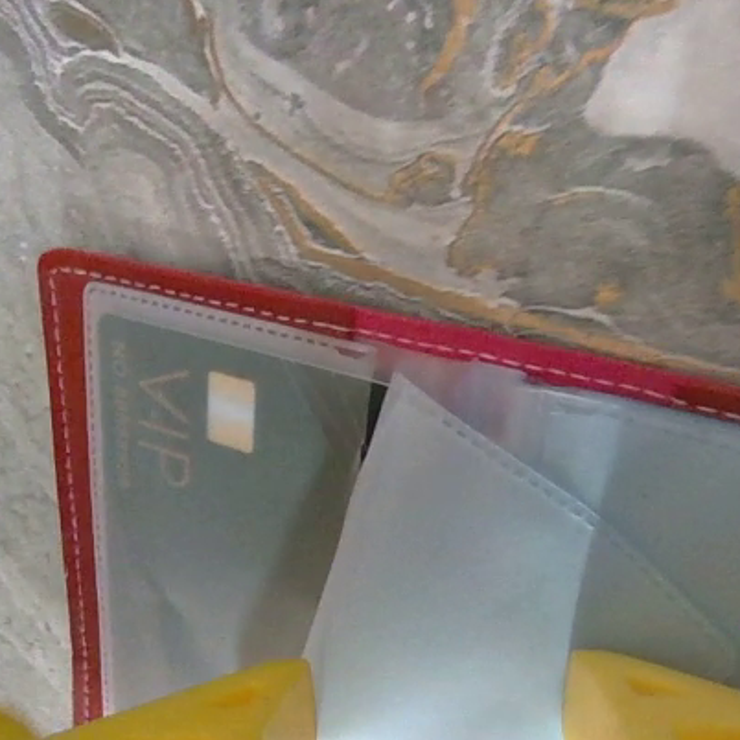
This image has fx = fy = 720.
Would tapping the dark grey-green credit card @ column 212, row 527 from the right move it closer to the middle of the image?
no
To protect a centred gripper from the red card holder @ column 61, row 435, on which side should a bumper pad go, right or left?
left
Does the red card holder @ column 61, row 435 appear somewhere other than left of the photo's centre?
no
